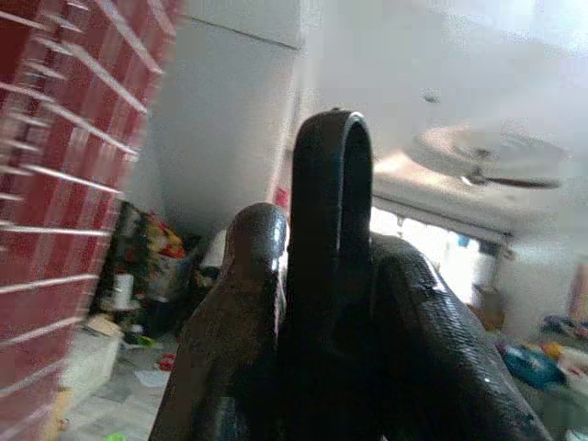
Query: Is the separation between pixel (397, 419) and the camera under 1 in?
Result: nope
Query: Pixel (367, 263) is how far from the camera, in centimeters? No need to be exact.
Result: 7 cm
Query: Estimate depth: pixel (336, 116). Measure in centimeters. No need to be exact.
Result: 8 cm
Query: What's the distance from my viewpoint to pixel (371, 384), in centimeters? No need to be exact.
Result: 7 cm
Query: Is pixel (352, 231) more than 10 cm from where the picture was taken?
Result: nope
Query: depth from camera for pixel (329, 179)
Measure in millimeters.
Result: 75 mm
